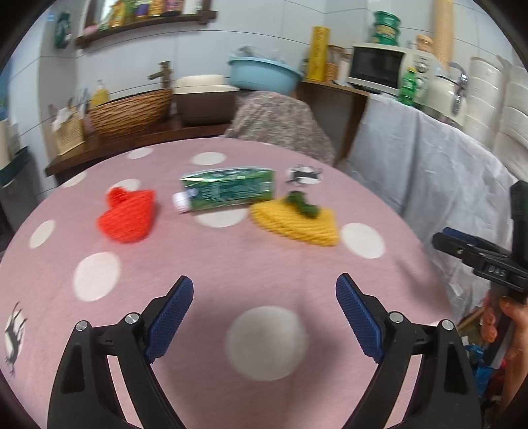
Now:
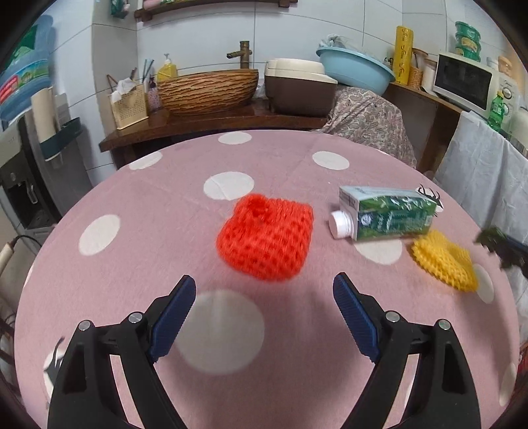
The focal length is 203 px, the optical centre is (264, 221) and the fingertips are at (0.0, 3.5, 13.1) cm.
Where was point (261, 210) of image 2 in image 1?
[116, 196]
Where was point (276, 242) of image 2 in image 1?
[120, 216]
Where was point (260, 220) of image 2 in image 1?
[116, 203]
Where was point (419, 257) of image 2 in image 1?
[258, 218]
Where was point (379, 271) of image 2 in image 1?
[213, 233]
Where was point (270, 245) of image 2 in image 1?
[117, 217]
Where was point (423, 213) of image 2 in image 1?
[255, 180]
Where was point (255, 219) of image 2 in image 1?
[114, 203]
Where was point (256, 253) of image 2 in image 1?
[110, 224]
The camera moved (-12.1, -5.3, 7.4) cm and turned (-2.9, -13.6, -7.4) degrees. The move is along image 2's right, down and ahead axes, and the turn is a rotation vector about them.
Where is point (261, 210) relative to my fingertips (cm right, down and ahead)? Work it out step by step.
Match in image 1: (116, 196)
Lens distortion: too large to triangulate
Estimated depth ≈ 16.1 cm
Right of the camera = (x - centre x) · depth / focal length = (261 - 264) · 16.1 / 203 = -0.2 cm
Down from the camera = (y - centre y) · depth / focal length = (210 - 221) · 16.1 / 203 = -0.9 cm
From the fingertips = (right, down, depth) - fingertips = (-0.2, -0.9, 16.1) - (0.0, 3.5, 13.1) = (-0.2, -4.4, 3.0) cm
Between the fingers? no
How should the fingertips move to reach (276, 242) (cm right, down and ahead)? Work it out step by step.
Match in image 1: (120, 216)
Lens distortion: too large to triangulate
Estimated depth ≈ 15.1 cm
Right of the camera = (x - centre x) · depth / focal length = (276 - 264) · 15.1 / 203 = 0.9 cm
Down from the camera = (y - centre y) · depth / focal length = (242 - 221) · 15.1 / 203 = 1.6 cm
From the fingertips = (right, down, depth) - fingertips = (0.9, 1.6, 15.1) - (0.0, 3.5, 13.1) = (0.9, -1.9, 2.0) cm
Between the fingers? no
